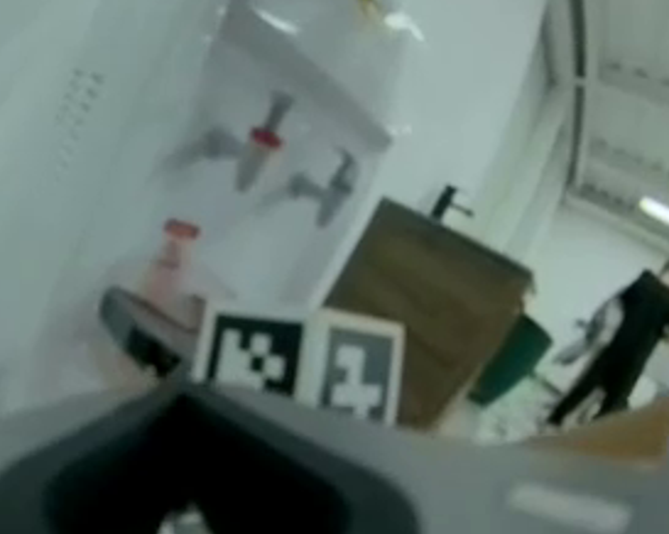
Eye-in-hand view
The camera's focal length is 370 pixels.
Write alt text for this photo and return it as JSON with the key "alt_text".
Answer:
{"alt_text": "A tilted, blurry view from a gripper camera of a white panel with two grey taps, one with a red ring, and a person in dark clothes in the background."}
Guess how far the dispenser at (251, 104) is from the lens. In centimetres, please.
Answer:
25.1 centimetres
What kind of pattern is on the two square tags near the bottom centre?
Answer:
blocky, pixel-like marker patterns
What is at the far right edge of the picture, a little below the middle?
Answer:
It is a person wearing dark clothes.
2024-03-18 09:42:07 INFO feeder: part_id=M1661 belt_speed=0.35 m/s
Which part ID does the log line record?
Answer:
The part ID in the log line is M1661.
